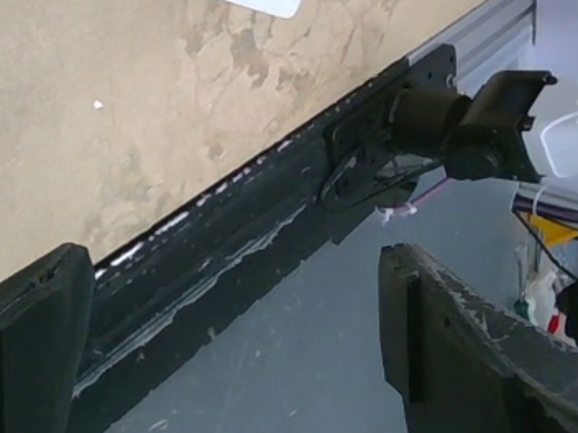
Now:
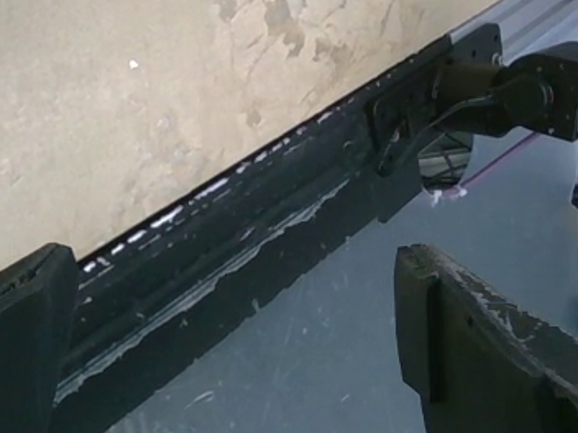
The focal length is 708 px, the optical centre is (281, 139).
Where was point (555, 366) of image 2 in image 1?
on the gripper
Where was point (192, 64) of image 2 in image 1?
[157, 101]
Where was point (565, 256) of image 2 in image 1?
[503, 262]
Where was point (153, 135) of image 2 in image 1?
[115, 174]
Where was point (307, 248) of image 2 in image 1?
[263, 274]
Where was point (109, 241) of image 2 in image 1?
hidden
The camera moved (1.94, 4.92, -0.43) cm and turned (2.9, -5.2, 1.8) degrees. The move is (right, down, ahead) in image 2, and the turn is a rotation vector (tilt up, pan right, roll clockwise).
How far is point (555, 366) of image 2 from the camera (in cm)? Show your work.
In image 1: it moves with the camera, so can't triangulate
Estimated depth ~ 8.2 cm
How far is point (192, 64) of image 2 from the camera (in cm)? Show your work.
In image 1: (157, 101)
Lens distortion: small
With the camera's turn undone = (157, 101) rotated by (-2.9, 5.2, -1.8) degrees = (222, 140)
Parallax in y = 140 - 64 = 76 px
Pixels from centre = 140 - 139 = 1 px
Depth = (focal length * move down - pixels from centre * move ahead) / parallax = (708 * 4.92 - 1 * (-0.43)) / 76 = (3483.36 - (-0.43)) / 76 = 3483.79 / 76 = 45.8 cm
